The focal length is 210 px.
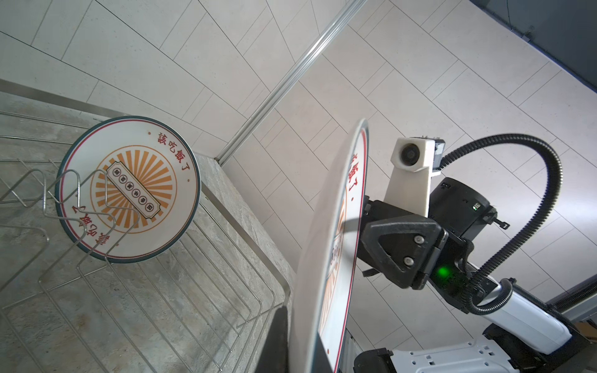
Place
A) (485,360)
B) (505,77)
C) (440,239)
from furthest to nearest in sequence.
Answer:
(505,77) > (485,360) > (440,239)

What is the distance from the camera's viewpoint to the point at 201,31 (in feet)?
1.638

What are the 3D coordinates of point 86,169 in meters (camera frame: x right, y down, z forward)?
(-0.260, -0.036, 0.268)

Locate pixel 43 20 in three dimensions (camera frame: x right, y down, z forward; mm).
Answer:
(-397, -273, 339)

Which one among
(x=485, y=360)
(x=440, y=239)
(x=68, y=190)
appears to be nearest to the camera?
(x=440, y=239)

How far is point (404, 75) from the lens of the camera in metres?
0.691

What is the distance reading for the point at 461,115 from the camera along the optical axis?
25.20 inches

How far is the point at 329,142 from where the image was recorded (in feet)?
2.506

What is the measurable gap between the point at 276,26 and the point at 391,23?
40.6 centimetres

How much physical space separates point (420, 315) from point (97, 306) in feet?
2.626

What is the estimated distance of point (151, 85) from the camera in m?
0.518

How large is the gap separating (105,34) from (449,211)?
646 millimetres

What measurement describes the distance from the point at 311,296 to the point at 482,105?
0.852 m

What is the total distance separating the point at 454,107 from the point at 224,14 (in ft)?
2.302

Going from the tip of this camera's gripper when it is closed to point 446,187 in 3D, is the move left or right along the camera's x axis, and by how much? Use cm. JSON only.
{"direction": "right", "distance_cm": 20.6}

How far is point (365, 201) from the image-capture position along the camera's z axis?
248 mm

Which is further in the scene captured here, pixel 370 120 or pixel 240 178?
pixel 240 178

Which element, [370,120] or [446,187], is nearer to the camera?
[446,187]

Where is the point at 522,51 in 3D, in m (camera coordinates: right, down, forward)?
(0.670, -0.397, 0.598)

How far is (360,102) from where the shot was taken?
73.3 cm

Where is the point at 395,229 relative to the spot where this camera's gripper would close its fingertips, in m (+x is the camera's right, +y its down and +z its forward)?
(0.095, -0.026, 0.088)

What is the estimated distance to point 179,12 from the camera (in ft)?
1.464

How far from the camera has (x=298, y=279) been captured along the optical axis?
7.9 centimetres

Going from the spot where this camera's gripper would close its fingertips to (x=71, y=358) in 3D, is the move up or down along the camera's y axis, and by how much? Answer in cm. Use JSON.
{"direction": "down", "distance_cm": 9.7}

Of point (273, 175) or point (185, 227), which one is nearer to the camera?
point (185, 227)

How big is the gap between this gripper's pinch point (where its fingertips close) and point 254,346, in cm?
35.2

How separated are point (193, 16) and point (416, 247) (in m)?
0.604
